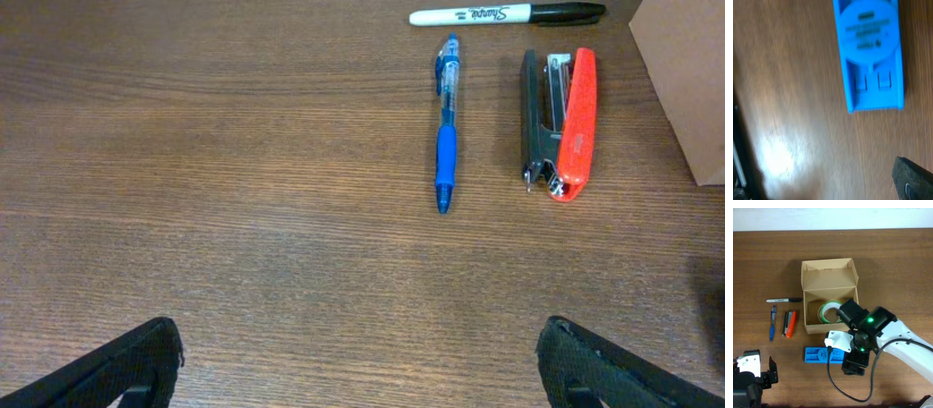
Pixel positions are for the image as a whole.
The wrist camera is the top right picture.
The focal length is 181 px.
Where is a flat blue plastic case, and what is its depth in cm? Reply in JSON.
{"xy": [870, 53], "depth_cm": 15.6}
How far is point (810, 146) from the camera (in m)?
0.222
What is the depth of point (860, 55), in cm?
15.9
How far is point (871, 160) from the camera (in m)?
0.205
